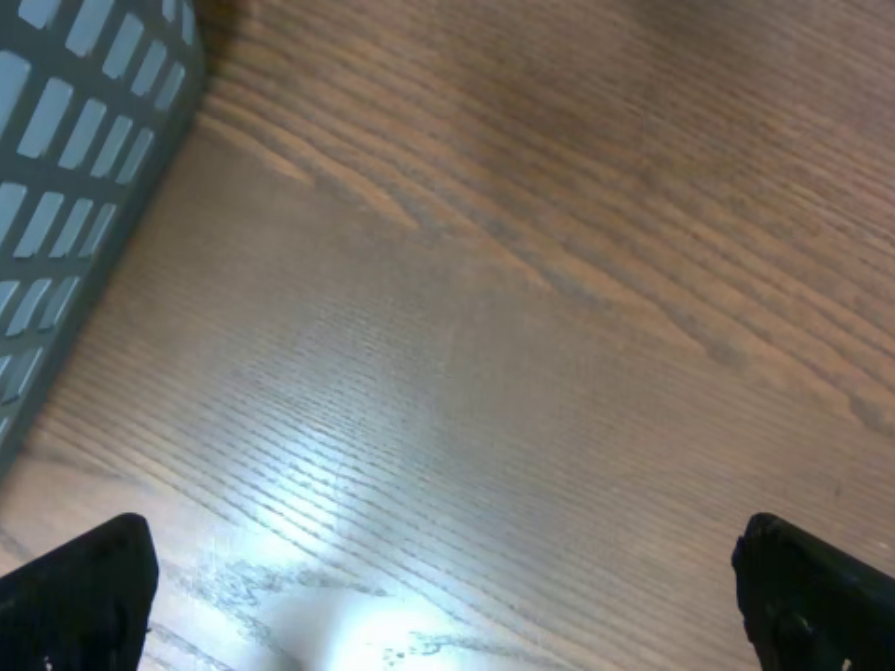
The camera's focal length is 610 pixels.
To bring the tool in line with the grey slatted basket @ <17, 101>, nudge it left.
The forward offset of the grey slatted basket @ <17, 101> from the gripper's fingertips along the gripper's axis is 0.12 metres.
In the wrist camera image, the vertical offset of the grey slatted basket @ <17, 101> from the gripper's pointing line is 0.06 metres up.
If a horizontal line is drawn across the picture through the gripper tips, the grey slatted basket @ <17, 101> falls above it.
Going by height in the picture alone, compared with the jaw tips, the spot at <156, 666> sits lower.
